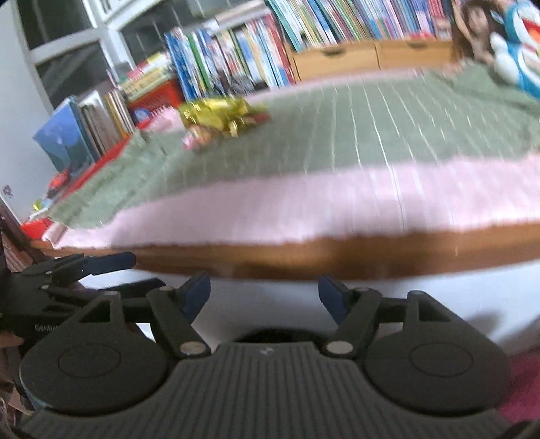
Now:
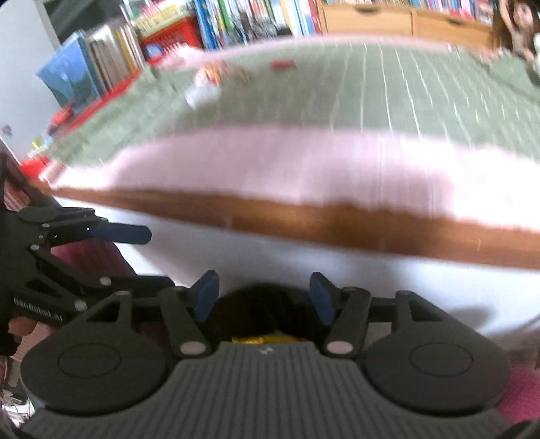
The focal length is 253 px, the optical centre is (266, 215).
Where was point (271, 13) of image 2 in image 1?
[247, 69]
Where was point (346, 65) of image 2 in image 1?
[317, 109]
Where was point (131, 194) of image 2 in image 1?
[131, 251]
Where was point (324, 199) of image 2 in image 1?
[303, 237]
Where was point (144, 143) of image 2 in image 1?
[140, 204]
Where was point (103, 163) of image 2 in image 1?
[103, 224]
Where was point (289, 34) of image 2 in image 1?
[266, 88]
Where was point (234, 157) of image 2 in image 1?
[221, 210]
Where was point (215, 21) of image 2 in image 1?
[195, 82]
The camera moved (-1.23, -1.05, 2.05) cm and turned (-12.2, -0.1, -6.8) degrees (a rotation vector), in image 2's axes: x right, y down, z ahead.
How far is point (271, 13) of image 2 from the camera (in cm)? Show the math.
In image 1: (247, 69)
Lens distortion: too large to triangulate
Depth by eye ≈ 54.8 cm
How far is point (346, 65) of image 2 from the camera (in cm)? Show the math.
In image 1: (317, 109)
Lens distortion: too large to triangulate
Depth by eye ≈ 33.0 cm
